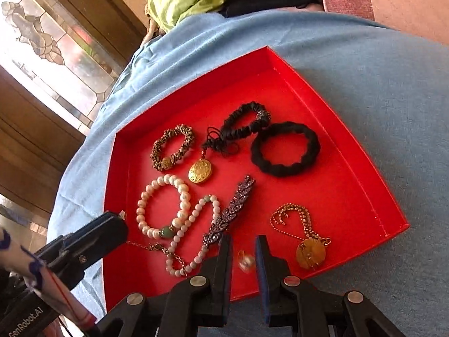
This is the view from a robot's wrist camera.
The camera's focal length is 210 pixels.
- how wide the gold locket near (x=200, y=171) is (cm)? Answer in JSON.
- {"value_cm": 2.6}
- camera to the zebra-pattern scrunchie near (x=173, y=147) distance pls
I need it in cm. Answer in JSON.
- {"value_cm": 22.7}
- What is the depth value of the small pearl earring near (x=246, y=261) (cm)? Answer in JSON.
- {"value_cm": 13.9}
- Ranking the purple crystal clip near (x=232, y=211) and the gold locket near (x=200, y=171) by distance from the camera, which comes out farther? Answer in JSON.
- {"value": "gold locket"}
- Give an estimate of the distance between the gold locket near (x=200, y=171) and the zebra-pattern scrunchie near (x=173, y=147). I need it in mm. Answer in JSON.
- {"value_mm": 62}
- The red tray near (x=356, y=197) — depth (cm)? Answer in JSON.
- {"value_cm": 13.1}
